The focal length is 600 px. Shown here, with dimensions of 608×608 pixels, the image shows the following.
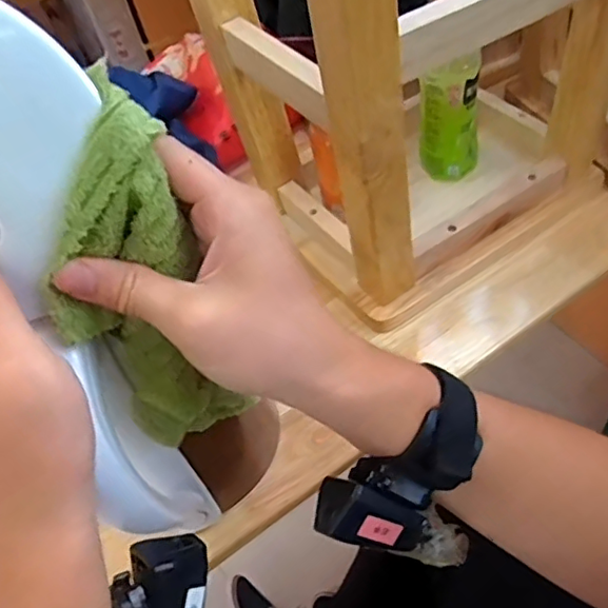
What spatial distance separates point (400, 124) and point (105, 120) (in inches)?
9.24

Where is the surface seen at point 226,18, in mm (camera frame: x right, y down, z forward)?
(-59, -231, 527)

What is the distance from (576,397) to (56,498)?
1281 millimetres

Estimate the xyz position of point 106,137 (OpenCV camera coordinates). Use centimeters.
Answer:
(-7.1, -6.1, 24.5)

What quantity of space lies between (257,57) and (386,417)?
32.3 centimetres

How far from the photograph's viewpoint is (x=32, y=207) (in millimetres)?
259

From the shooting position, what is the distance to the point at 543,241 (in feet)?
1.919

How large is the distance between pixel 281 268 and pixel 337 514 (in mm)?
129

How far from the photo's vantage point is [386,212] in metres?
0.472

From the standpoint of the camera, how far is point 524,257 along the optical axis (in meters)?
0.582

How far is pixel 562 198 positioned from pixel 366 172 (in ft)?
0.911

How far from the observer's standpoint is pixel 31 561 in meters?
0.229

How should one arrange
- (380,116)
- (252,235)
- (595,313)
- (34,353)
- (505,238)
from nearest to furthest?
(34,353) → (252,235) → (380,116) → (505,238) → (595,313)

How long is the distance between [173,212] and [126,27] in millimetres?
2199

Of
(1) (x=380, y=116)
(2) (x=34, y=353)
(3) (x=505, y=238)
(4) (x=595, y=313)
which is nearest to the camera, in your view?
(2) (x=34, y=353)

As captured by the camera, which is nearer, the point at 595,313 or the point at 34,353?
the point at 34,353

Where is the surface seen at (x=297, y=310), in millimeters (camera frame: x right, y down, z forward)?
(-1, 3, 271)

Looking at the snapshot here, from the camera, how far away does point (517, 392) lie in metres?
1.322

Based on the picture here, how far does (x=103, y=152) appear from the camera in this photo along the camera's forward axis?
0.246m

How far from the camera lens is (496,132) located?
0.673 m

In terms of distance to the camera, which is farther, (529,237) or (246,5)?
(529,237)

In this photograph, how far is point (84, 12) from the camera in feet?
7.329

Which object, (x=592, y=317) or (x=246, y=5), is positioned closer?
(x=246, y=5)
